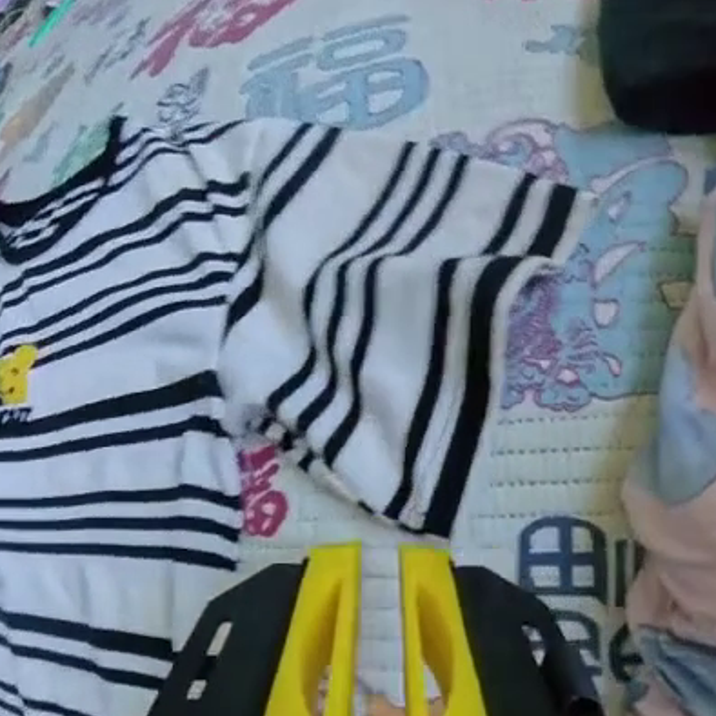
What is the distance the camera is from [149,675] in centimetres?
22.8

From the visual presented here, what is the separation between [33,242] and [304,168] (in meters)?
0.294

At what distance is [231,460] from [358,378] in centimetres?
7.8

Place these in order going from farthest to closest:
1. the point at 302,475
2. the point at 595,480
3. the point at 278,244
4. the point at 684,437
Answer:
the point at 278,244 → the point at 302,475 → the point at 595,480 → the point at 684,437

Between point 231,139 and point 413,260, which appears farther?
point 231,139

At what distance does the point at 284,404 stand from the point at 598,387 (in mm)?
146

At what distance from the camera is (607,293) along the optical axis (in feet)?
0.714

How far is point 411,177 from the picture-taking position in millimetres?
280

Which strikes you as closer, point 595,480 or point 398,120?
point 595,480

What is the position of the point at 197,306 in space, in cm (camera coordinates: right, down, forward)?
(-9.5, -3.5, 30.8)

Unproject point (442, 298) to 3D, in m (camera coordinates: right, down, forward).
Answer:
(0.038, -0.028, 0.241)

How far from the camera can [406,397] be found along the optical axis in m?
0.231

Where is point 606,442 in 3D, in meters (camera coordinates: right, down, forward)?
(0.101, 0.028, 0.193)

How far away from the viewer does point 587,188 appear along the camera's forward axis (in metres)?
0.243

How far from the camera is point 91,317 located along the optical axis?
357 millimetres

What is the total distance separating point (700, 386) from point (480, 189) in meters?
0.145

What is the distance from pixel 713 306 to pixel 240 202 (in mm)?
267

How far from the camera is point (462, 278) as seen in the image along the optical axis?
239 mm

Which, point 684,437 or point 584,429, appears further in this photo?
point 584,429

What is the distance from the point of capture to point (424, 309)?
0.244 meters

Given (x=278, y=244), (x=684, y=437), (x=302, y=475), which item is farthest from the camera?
(x=278, y=244)

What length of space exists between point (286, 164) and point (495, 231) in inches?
5.68

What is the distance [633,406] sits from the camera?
19.4cm
